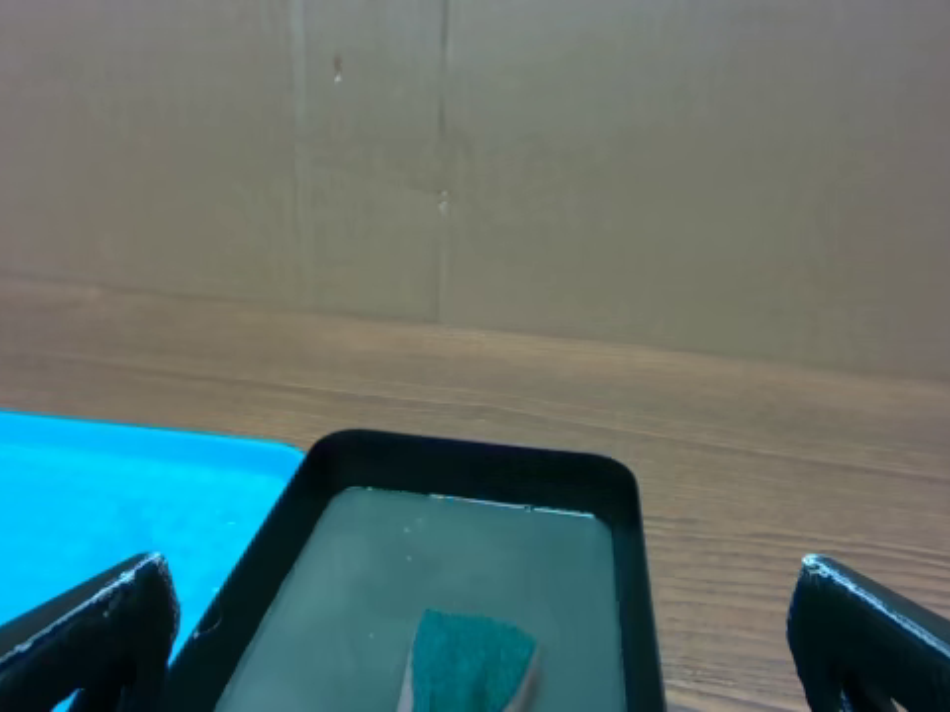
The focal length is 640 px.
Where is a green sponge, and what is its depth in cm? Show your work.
Pixel: (474, 653)
Endpoints: (411, 660), (532, 677)
Size in pixels = √((532 - 411)² + (677 - 660)²) = 122 px
Actual size ≈ 5.5 cm
Depth = focal length · actual size / size in pixels = 640 · 5.5 / 122 = 28.9 cm
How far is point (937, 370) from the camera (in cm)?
58.0
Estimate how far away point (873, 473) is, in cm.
44.4
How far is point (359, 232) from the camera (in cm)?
63.4
